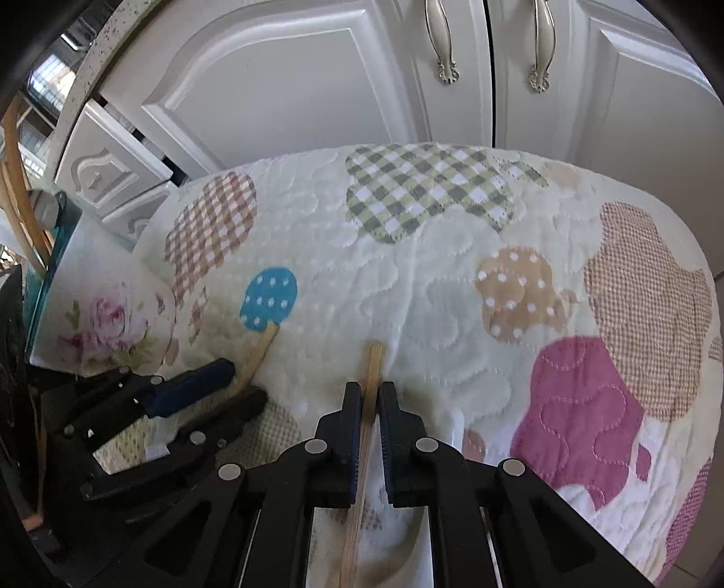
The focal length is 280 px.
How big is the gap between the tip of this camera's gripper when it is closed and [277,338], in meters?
0.059

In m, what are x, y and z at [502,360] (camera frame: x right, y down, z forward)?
(0.061, 0.017, 0.112)

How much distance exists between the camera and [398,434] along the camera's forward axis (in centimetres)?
8.5

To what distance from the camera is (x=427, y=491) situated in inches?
2.59

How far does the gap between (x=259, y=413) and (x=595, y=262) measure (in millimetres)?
198

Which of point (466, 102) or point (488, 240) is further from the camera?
point (466, 102)

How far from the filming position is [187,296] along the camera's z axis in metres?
0.186

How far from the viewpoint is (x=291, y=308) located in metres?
0.151

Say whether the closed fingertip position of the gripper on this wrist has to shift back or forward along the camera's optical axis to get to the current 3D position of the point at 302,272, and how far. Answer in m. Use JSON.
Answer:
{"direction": "forward", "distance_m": 0.027}

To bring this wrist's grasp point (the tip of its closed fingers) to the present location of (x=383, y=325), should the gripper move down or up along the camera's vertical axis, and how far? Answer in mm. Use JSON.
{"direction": "up", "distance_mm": 34}

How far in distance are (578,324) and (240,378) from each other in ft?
0.595

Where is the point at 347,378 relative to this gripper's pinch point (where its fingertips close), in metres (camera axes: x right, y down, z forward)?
(-0.009, -0.009, 0.001)

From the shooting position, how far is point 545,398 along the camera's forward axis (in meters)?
0.101

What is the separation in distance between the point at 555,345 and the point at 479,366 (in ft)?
0.127

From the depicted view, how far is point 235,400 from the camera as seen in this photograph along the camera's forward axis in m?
0.124

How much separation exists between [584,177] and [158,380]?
0.284 m

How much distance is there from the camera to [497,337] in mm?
116

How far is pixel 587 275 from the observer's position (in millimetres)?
108

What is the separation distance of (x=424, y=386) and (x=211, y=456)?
0.100 meters

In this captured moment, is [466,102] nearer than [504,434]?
No

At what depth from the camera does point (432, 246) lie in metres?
0.138

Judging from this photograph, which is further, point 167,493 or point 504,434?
point 504,434

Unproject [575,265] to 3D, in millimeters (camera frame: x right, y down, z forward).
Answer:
(108, -29, 111)

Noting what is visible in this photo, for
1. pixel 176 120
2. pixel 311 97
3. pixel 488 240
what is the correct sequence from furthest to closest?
pixel 176 120
pixel 311 97
pixel 488 240

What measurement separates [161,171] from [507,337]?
48.8cm

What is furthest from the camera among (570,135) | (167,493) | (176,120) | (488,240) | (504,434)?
(176,120)

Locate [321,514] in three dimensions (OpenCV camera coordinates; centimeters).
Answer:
(-2.1, 9.4, 11.2)
